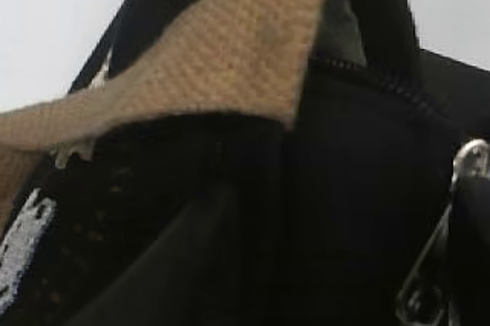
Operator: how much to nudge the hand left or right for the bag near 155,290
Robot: 2.3 centimeters to the left to line up with the bag near 155,290.
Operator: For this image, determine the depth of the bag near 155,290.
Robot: The depth is 8.6 centimeters.
